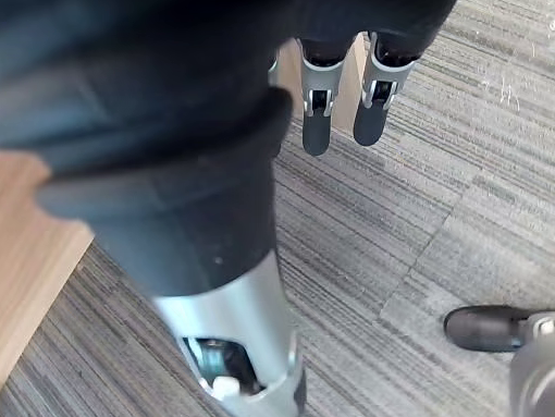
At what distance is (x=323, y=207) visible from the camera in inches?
23.90

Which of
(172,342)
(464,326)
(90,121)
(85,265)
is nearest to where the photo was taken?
(90,121)

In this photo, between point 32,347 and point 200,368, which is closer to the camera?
point 200,368

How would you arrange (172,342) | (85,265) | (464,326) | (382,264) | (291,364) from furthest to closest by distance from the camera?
1. (85,265)
2. (172,342)
3. (382,264)
4. (464,326)
5. (291,364)

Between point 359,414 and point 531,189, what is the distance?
1.458 feet

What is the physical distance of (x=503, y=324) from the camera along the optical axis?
457 mm

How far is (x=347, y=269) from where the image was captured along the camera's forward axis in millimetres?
573

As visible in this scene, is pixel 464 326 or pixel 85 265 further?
pixel 85 265

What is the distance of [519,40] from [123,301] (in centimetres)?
88.9

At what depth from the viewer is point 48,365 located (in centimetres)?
74.2

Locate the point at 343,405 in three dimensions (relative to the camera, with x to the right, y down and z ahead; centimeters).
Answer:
(10.9, 32.8, 53.2)

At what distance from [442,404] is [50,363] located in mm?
817

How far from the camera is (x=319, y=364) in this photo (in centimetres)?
55.7

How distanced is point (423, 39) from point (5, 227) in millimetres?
952

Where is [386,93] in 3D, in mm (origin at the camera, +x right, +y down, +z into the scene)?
(49, -51, 151)

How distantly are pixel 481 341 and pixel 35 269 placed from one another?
2.853 feet

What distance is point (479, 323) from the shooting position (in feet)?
1.55

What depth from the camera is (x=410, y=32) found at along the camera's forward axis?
79 mm

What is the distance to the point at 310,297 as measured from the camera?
0.58m

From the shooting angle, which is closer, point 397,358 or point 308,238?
point 397,358

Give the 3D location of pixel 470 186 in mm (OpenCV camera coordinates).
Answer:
(311, -34, 537)

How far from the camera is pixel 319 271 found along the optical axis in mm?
588
